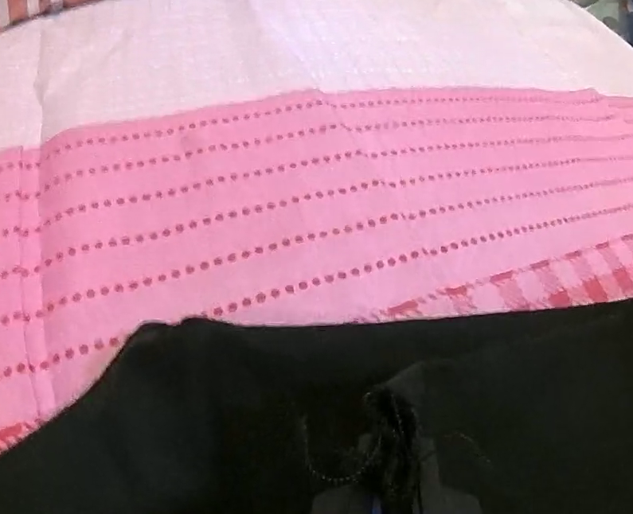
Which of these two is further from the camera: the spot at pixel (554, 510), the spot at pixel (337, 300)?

the spot at pixel (337, 300)

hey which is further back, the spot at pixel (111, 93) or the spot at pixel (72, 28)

the spot at pixel (72, 28)

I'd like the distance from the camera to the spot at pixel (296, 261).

0.187 m

